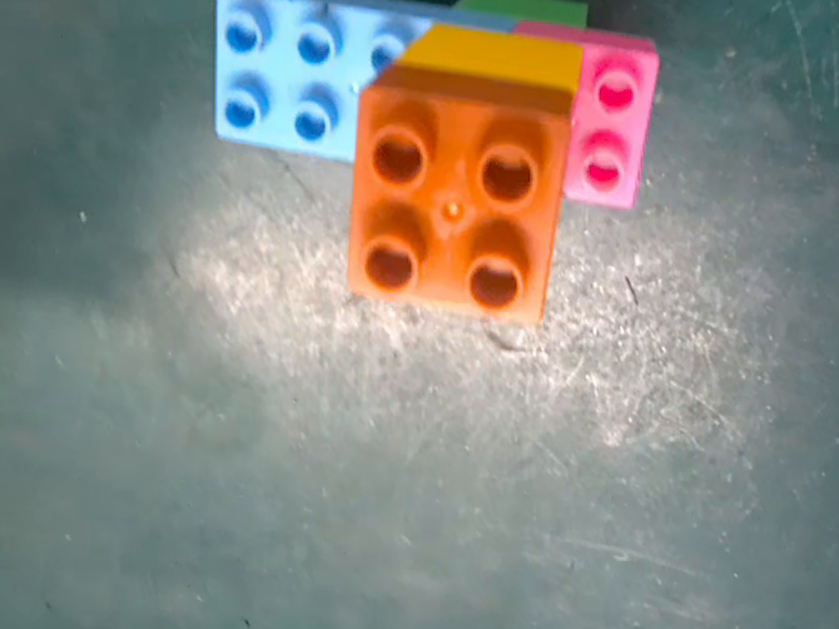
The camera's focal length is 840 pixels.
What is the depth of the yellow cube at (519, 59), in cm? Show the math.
True size ≈ 3.2 cm
Opposite edges: (413, 42), (580, 69)
Size in the image = √((580 - 413)² + (69 - 42)²) = 169 px
Distance from the camera = focal length · true size / size in the image = 840 · 3.2 / 169 = 15.9 cm
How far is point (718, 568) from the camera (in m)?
0.281
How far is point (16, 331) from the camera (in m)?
0.295
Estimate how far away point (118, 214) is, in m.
0.274
